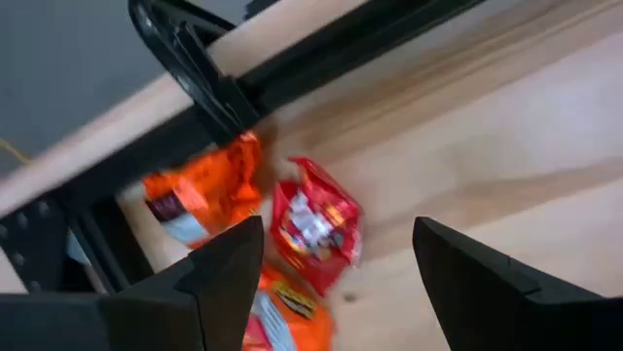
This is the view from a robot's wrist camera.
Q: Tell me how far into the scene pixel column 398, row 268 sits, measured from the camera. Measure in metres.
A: The camera is separated from pixel column 398, row 268 by 0.164 m.
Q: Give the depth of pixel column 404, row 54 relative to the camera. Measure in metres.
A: The photo places pixel column 404, row 54 at a depth of 0.141 m.
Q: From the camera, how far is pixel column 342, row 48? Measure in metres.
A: From the lens, pixel column 342, row 48 is about 0.136 m away.
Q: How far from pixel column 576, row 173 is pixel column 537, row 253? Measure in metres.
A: The estimated distance from pixel column 576, row 173 to pixel column 537, row 253 is 0.040 m.
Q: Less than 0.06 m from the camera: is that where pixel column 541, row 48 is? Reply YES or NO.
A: NO
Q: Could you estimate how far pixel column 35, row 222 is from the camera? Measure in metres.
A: Looking through the camera, pixel column 35, row 222 is about 0.185 m away.
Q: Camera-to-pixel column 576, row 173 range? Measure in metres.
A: Pixel column 576, row 173 sits 0.137 m from the camera.
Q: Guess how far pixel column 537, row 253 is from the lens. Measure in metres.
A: Seen from the camera, pixel column 537, row 253 lies at a depth of 0.147 m.
